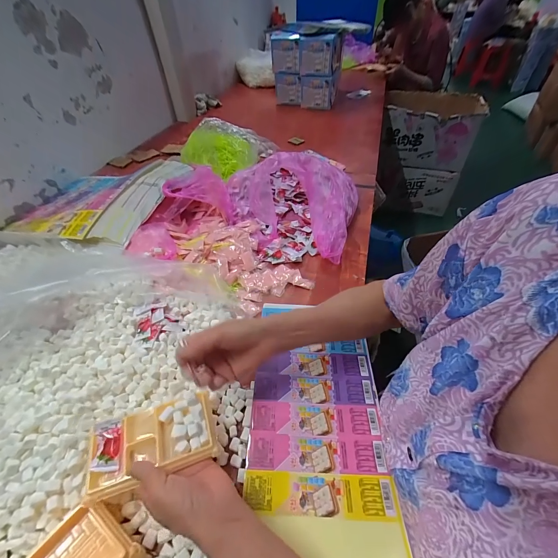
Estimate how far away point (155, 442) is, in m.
0.314
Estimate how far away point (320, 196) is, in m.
0.636
